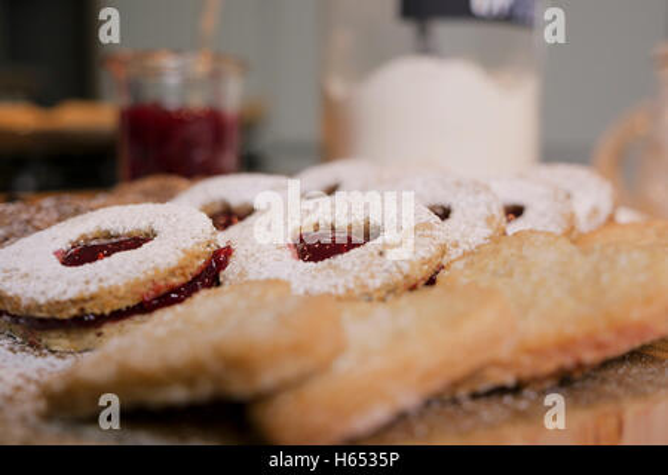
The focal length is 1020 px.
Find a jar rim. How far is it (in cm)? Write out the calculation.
Location: (174, 63)
Edges: (104, 60), (245, 64)
Span in pixels = sqrt((245 - 104)^2 + (64 - 60)^2) = 141 px
Real span ≈ 8.8 cm
Distance from the camera = focal length * real span / span in pixels = 1020 * 8.8 / 141 = 63.7 cm
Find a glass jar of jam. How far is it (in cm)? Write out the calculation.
Location: (177, 112)
Edges: (126, 52), (227, 172)
Span in pixels = sqrt((227 - 126)^2 + (172 - 52)^2) = 157 px
Real span ≈ 9.8 cm
Distance from the camera = focal length * real span / span in pixels = 1020 * 9.8 / 157 = 63.7 cm
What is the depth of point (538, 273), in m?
0.40
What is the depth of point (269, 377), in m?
0.35
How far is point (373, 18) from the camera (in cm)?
63.4
